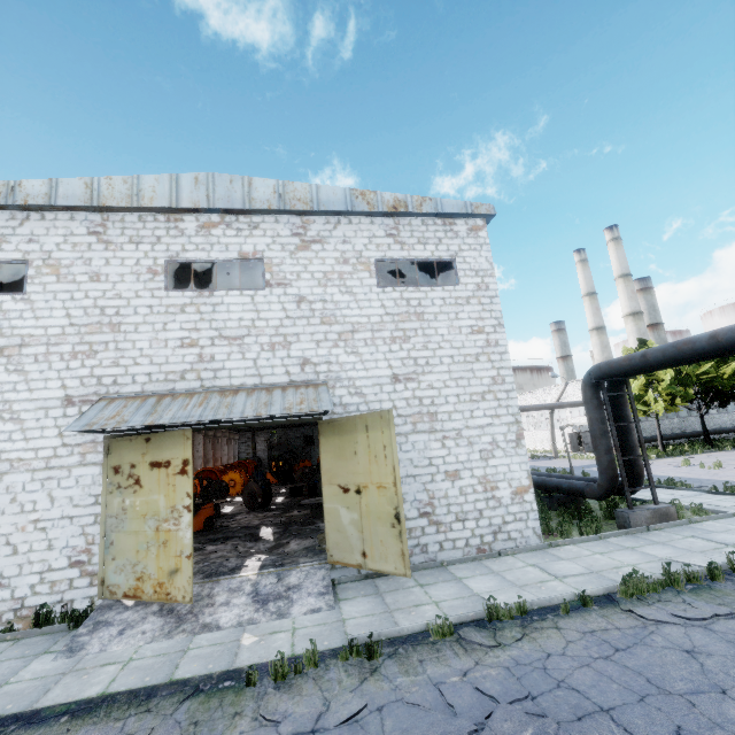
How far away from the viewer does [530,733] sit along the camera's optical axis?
4.21 m

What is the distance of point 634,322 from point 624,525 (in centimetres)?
5500

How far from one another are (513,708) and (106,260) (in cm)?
1347

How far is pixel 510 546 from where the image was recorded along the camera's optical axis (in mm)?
10984

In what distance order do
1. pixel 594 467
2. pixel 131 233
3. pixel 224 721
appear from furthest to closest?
1. pixel 594 467
2. pixel 131 233
3. pixel 224 721

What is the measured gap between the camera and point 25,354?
32.3ft

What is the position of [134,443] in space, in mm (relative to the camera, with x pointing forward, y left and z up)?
(9414, 5957, -1956)

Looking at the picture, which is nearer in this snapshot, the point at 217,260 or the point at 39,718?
the point at 39,718

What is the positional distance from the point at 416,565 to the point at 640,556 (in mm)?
5696

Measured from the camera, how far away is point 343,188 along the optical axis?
12242 millimetres

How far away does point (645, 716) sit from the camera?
4.41 m

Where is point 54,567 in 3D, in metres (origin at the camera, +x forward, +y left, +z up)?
(8.98, 7.64, -4.90)

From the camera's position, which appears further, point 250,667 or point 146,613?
point 146,613

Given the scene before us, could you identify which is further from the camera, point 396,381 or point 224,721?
point 396,381

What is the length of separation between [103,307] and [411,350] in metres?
9.08

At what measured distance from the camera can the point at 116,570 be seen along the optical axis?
8.99 meters

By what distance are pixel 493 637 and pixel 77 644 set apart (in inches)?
324

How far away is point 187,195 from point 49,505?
30.5ft

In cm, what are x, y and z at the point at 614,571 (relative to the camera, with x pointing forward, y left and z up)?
(862, -581, -478)

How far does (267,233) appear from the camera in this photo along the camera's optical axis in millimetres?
11758

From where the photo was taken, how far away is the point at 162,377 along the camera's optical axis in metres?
10.3

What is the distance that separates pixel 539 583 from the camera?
8.35 metres

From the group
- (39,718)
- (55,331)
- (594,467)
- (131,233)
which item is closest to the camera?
(39,718)
